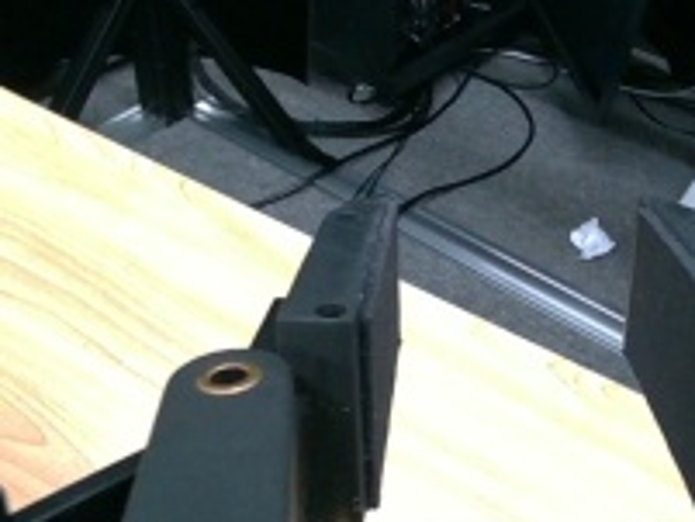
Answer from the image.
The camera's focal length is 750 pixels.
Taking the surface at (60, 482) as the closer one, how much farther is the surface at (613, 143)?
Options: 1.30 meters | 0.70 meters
1.30 meters
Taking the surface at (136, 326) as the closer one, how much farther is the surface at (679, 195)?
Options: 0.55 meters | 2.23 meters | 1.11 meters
1.11 meters
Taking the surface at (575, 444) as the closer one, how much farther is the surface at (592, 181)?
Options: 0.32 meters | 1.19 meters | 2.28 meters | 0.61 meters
1.19 meters
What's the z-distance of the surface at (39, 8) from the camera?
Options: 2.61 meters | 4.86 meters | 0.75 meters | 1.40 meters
1.40 meters
